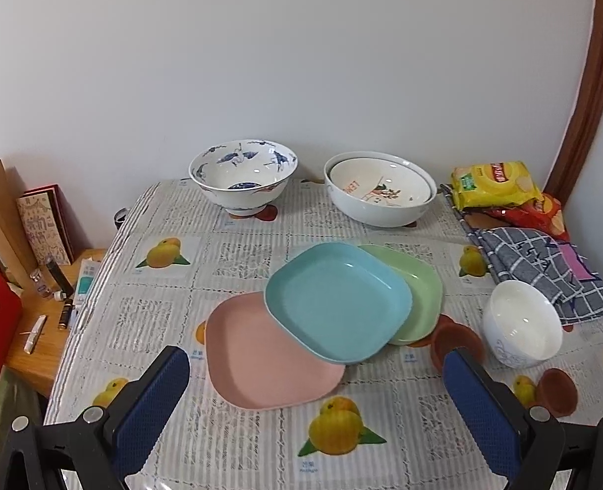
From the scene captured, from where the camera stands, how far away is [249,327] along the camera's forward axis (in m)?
0.337

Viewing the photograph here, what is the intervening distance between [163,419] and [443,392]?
1.018 feet

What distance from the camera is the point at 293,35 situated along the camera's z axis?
43.8 centimetres

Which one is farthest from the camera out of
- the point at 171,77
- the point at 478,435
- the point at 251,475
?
the point at 171,77

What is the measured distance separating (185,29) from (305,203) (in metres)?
0.399

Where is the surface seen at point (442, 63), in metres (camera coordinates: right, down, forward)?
(0.260, -0.350, 0.460)

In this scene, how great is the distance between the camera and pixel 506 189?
18.69 inches

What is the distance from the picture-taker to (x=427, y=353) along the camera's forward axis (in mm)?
327

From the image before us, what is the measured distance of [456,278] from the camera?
1.373ft

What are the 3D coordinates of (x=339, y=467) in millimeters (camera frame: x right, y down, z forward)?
(33, 209, 229)

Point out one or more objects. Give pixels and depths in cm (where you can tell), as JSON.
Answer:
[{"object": "pink plate", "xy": [268, 359], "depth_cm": 31.1}, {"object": "brown saucer", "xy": [456, 344]}, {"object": "blue plate", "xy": [337, 299], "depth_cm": 33.8}, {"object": "green plate", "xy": [416, 290]}, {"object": "plain white bowl", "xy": [523, 322], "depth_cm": 32.4}, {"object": "blue-patterned bowl", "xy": [243, 176], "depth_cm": 55.4}]

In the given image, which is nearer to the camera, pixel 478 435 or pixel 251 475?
pixel 478 435

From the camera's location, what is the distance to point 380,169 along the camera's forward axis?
566mm

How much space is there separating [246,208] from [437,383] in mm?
363

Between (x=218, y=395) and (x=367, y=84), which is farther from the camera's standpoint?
(x=367, y=84)

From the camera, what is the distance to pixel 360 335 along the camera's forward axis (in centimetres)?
30.1

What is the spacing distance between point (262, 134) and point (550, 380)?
0.619 meters

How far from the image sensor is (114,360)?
0.298 m
